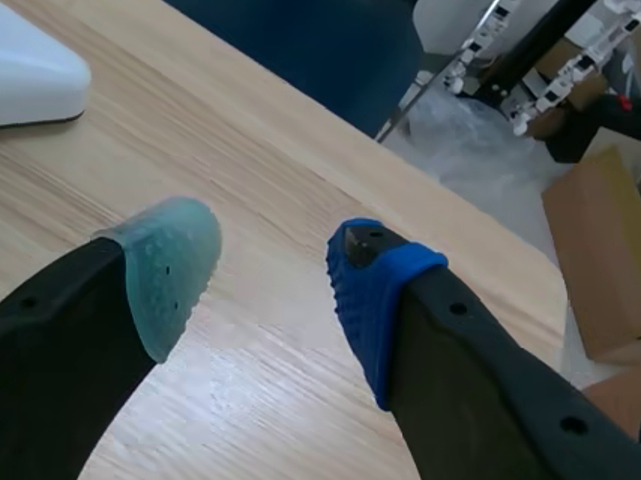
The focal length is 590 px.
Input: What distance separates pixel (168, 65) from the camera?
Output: 45 cm.
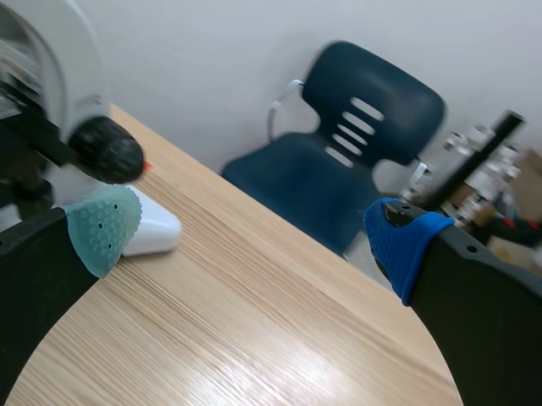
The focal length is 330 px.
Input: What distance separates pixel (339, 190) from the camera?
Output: 111 cm.
